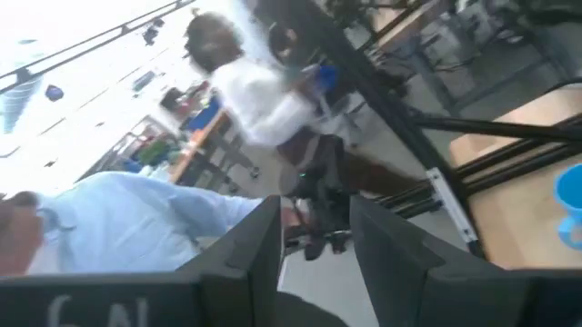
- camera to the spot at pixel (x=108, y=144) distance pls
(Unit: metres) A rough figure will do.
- 3.5 m
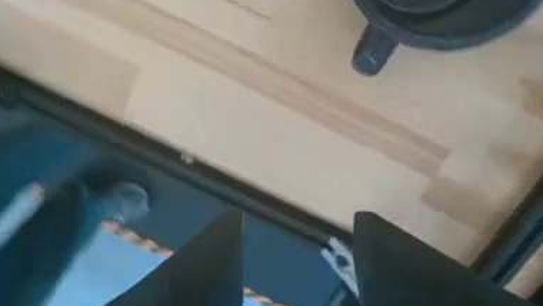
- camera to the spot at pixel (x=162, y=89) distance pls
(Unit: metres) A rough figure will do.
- 0.3 m
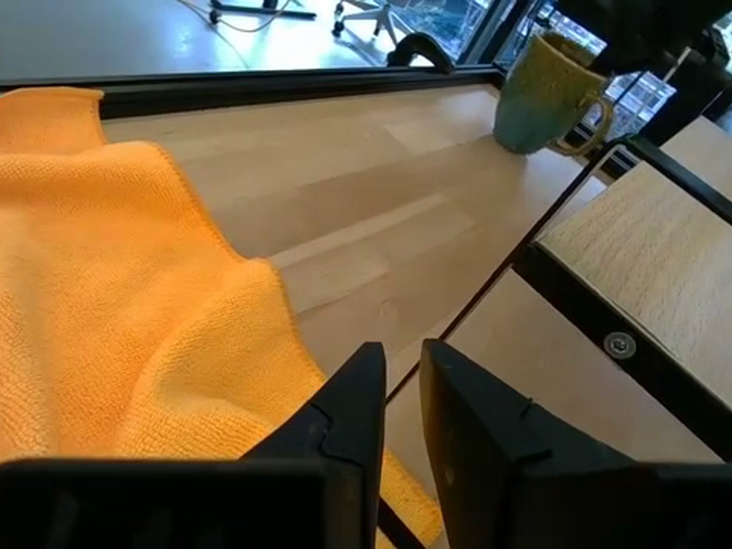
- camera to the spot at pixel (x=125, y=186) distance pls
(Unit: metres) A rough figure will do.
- 0.3 m
